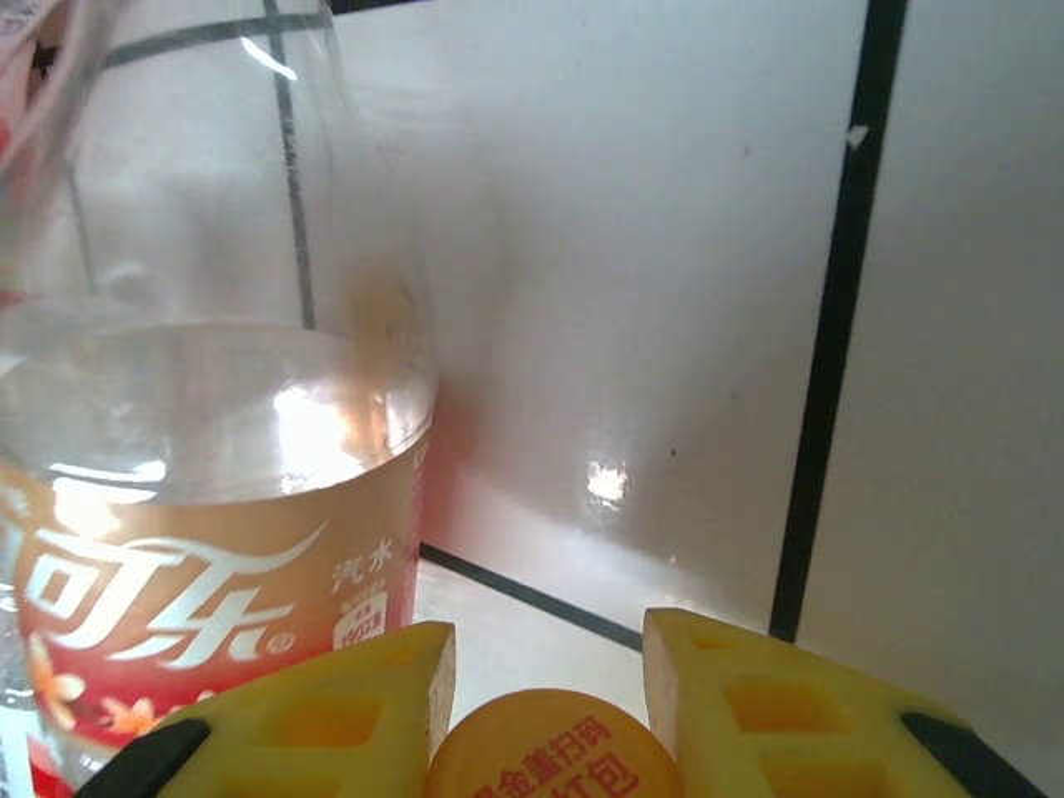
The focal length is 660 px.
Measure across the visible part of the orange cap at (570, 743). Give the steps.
True size ≈ 1.9 cm
Endpoints: (444, 743), (659, 743)
Size in the image = 659 - 444 = 215 px
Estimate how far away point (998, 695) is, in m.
0.079
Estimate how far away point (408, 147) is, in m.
0.108
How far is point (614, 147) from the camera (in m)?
0.088
